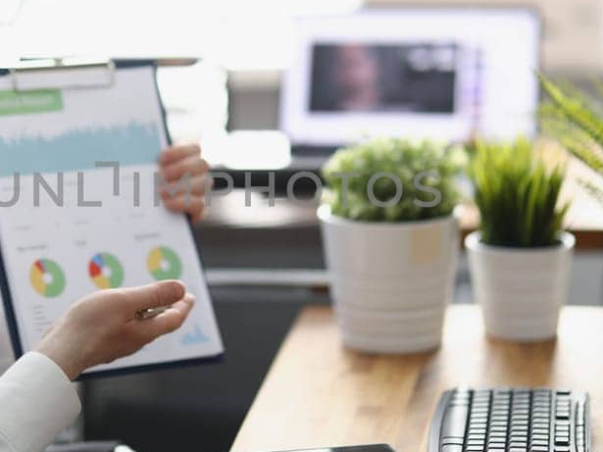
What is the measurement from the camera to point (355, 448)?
1.54m

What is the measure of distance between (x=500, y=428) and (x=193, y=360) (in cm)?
40

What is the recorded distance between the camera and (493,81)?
2.81 m

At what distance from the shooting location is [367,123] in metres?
2.79

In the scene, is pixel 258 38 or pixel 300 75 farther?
pixel 258 38

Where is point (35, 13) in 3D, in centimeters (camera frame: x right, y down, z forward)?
(-76, -61, 435)

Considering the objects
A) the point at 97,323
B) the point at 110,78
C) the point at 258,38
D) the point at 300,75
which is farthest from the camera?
the point at 258,38

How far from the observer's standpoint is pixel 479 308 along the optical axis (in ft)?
6.57

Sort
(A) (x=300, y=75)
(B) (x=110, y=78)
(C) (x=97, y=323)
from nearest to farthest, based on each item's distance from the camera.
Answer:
(C) (x=97, y=323)
(B) (x=110, y=78)
(A) (x=300, y=75)

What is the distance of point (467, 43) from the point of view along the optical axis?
2.83 m

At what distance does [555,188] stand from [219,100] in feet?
5.64

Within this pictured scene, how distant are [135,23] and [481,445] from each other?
10.2 ft

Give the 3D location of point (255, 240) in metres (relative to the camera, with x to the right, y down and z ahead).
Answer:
(-0.08, 0.02, 2.51)

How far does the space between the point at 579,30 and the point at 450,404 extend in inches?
74.1

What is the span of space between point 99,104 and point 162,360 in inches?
12.1

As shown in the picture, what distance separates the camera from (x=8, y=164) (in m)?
1.72

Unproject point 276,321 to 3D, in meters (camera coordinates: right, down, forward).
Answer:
(-0.05, 0.18, 2.86)

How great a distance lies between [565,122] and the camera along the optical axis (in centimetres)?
204

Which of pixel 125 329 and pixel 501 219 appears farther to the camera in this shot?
pixel 501 219

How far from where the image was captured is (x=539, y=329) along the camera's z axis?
1.92m

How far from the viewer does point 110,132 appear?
1.78 m

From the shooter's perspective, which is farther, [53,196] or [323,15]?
[323,15]

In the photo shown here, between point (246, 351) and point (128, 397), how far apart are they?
0.24 metres
